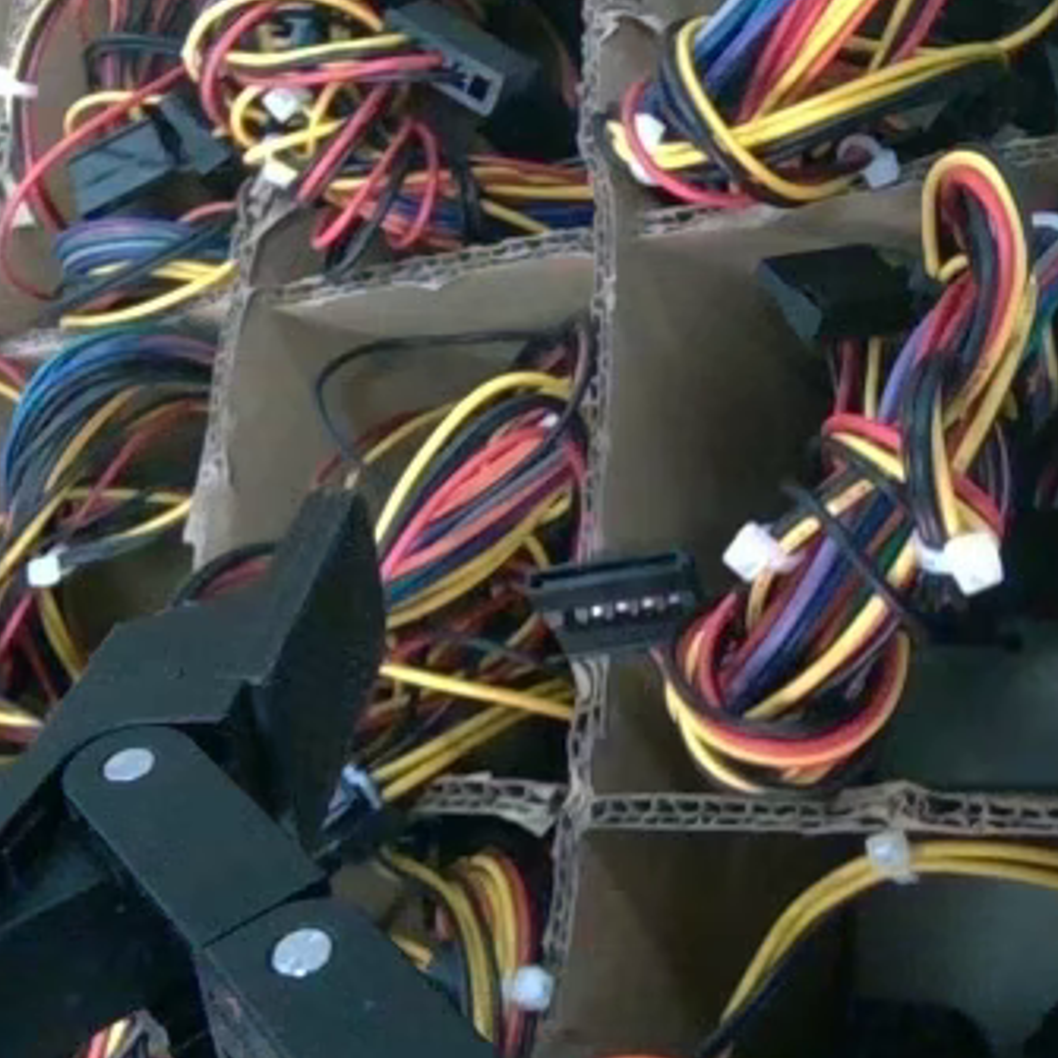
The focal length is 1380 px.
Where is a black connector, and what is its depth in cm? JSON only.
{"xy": [614, 607], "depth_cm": 18.8}
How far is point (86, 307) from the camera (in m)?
0.276
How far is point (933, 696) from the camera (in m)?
0.287
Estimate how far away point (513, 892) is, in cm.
20.1
